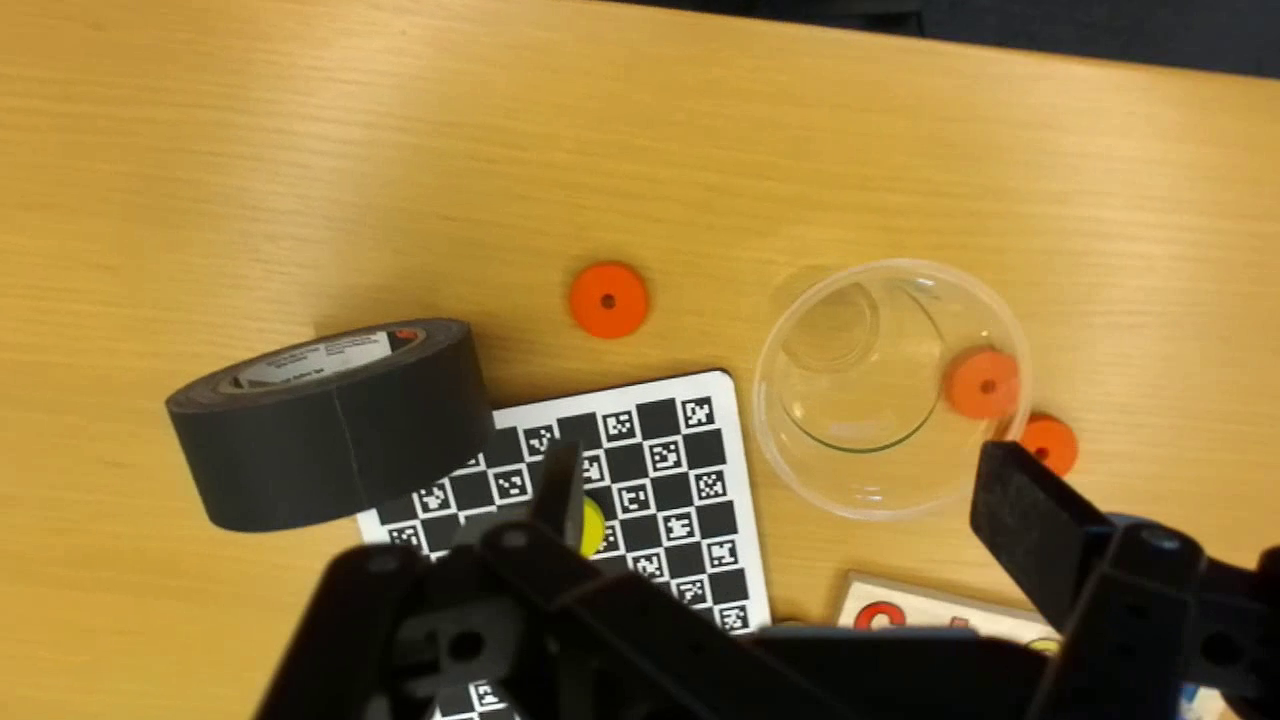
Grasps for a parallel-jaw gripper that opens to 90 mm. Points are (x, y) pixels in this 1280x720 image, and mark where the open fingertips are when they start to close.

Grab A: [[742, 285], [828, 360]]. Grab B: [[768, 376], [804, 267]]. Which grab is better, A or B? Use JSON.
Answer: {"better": "A", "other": "slips"}

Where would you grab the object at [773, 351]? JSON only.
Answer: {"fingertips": [[773, 296], [807, 338]]}

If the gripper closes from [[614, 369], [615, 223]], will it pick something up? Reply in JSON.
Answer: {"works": true}

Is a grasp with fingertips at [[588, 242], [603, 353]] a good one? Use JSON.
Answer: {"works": true}

